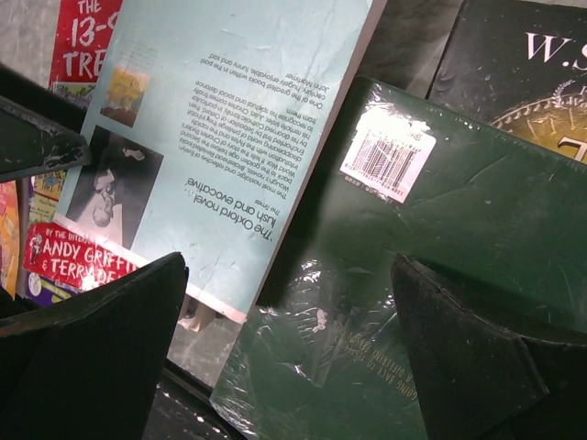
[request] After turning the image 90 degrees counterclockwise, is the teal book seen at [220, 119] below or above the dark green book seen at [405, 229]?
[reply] Below.
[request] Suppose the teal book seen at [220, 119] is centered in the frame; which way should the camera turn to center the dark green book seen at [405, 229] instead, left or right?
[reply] Right.
